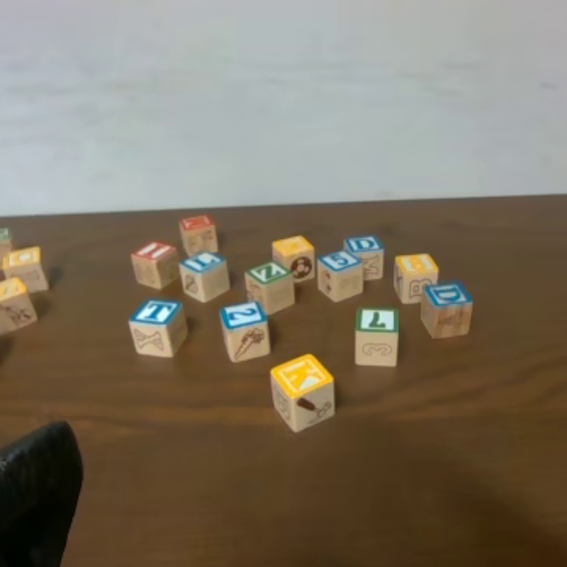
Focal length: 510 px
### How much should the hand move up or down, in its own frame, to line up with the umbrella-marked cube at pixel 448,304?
Down by 10.1 cm

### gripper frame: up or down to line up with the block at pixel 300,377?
Down

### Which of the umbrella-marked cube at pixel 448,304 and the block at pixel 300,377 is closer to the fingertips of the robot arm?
The block

